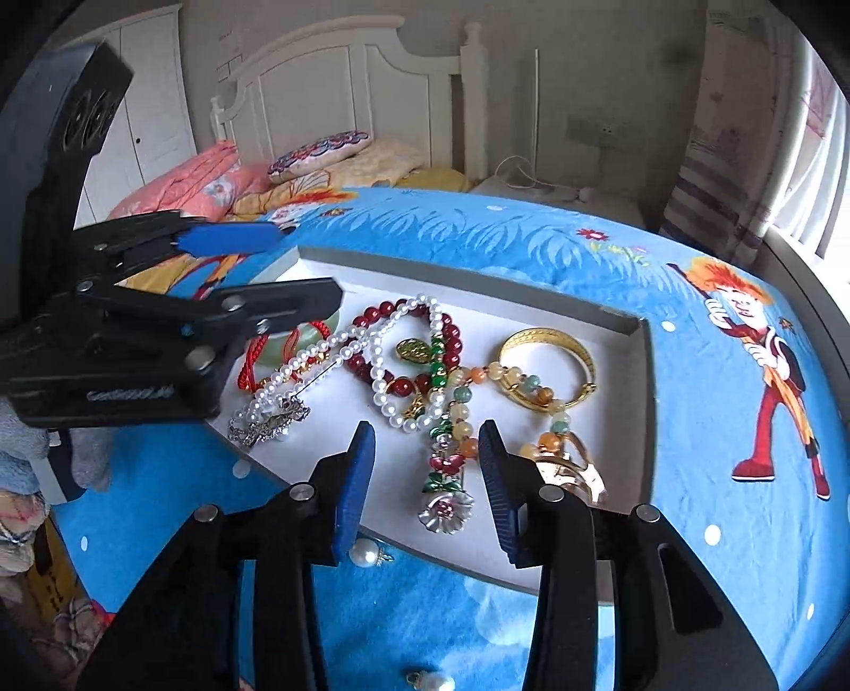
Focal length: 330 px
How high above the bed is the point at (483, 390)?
About 0.000 metres
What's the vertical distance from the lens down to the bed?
About 0.154 metres
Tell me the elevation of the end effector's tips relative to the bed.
About 0.035 metres
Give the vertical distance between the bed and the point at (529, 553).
About 0.072 metres
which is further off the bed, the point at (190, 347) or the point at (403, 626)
The point at (190, 347)
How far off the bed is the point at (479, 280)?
About 0.027 metres
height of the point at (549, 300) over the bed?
About 0.024 metres
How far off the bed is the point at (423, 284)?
About 0.015 metres
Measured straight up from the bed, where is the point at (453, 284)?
About 0.020 metres
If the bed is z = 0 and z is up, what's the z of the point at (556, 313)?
About 0.016 metres
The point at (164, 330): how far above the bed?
About 0.114 metres
